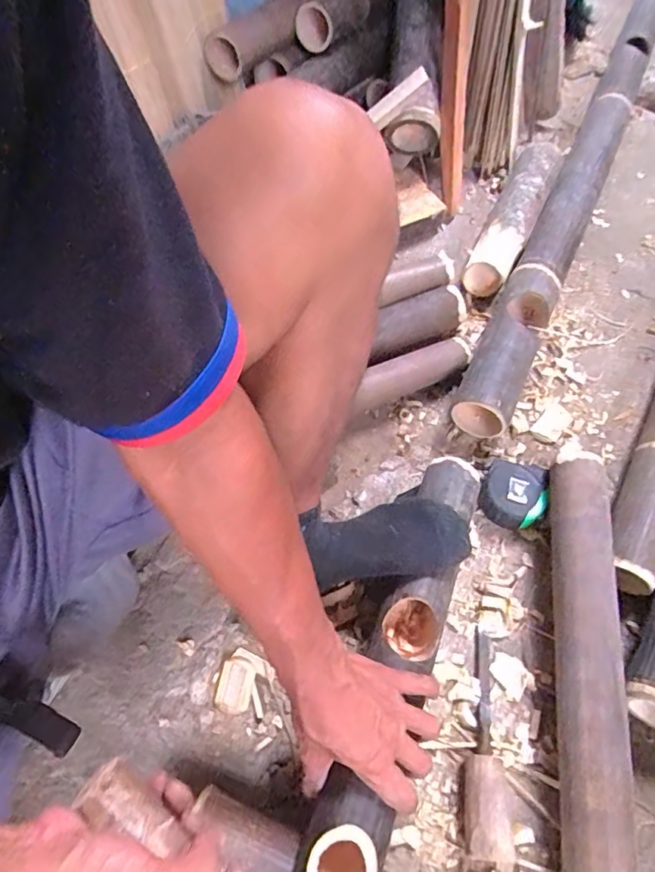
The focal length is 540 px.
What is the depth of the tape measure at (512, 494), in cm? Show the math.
Edge pixels: (511, 462), (511, 530)
Real size: about 8.3 cm
Apparent size = 530 - 462 = 68 px
Distance from the camera = focal length * real size / apparent size = 540 * 8.3 / 68 = 65.9 cm
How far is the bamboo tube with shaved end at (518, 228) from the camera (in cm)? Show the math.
Edge pixels: (549, 142), (474, 297)
Real size: about 28.0 cm
Apparent size = sqrt((549 - 474)^2 + (297 - 142)^2) = 172 px
Distance from the camera = focal length * real size / apparent size = 540 * 28.0 / 172 = 87.9 cm
